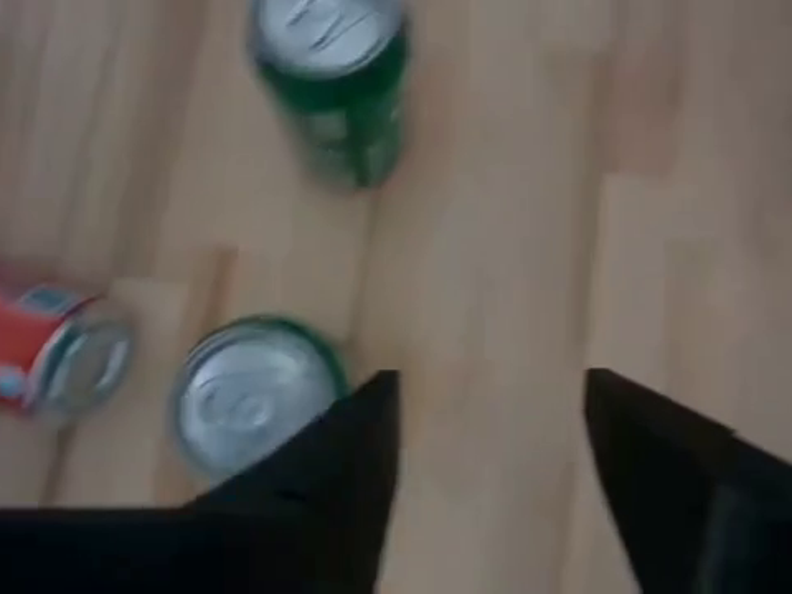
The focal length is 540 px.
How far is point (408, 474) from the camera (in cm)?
29.8
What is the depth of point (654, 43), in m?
0.34
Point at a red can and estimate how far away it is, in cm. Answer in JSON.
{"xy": [17, 339], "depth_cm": 22.8}
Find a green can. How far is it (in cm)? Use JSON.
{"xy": [329, 43], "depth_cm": 19.4}
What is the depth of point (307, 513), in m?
0.06
